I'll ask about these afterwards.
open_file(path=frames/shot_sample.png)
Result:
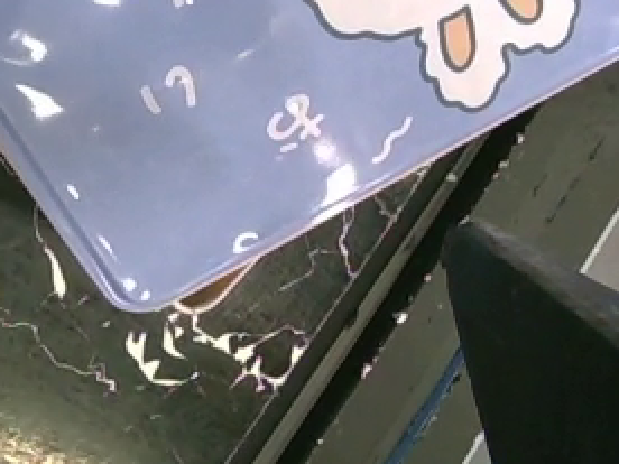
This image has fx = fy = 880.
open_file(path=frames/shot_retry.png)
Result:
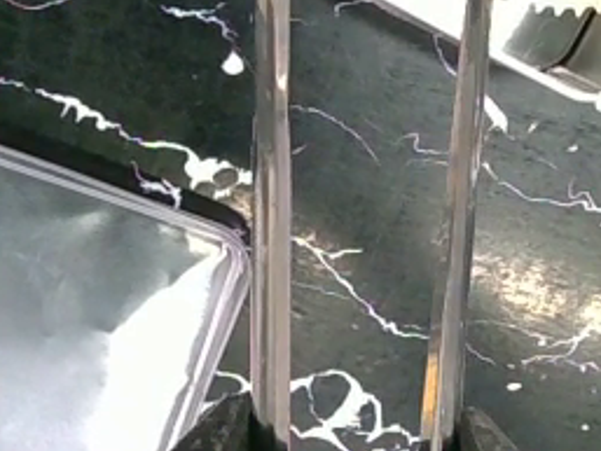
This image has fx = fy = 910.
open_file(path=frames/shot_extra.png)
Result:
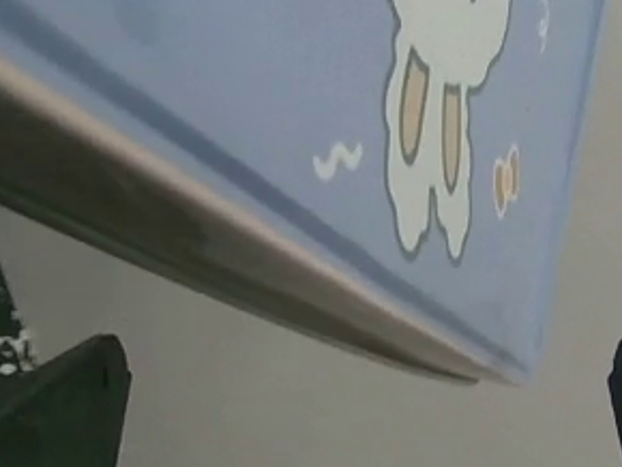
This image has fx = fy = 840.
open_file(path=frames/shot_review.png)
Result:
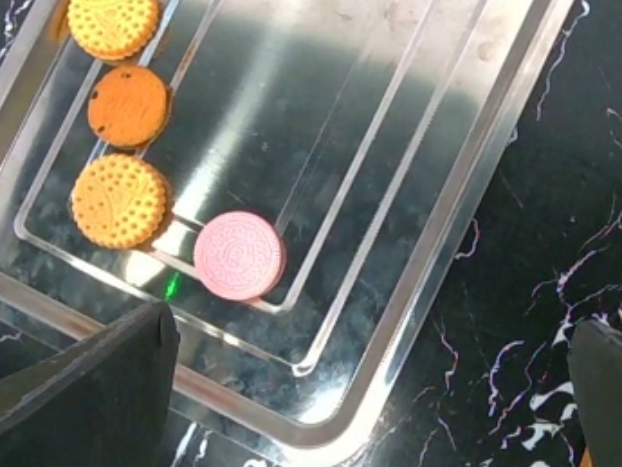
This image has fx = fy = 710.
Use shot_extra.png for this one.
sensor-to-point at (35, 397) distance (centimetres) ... 11.0
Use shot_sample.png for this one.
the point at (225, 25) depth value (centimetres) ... 16.2
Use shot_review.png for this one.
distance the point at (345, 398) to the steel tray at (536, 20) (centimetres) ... 21.7
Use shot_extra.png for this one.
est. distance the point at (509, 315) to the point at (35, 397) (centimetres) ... 7.5
